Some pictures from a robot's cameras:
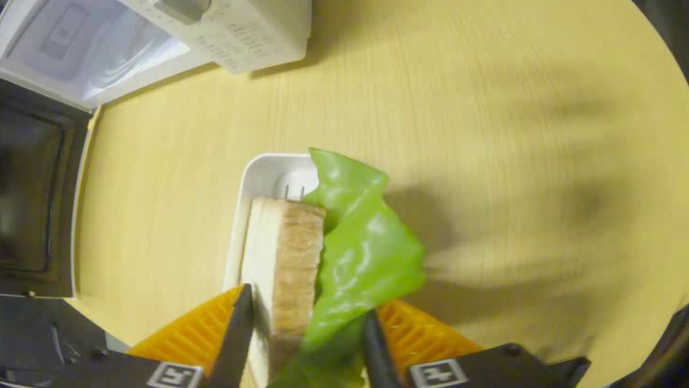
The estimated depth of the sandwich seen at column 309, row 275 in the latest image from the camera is 4.2 inches.
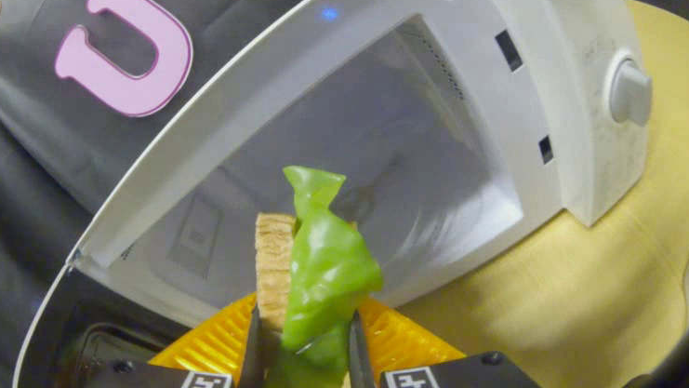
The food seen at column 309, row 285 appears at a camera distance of 4.2 inches.
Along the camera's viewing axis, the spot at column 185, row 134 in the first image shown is 11.3 inches out.
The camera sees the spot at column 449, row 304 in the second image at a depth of 9.4 inches.
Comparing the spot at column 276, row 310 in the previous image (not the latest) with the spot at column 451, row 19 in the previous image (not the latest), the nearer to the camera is the spot at column 276, row 310 in the previous image (not the latest).
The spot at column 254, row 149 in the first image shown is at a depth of 10.0 inches.
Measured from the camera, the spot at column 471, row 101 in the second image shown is 5.5 inches away.
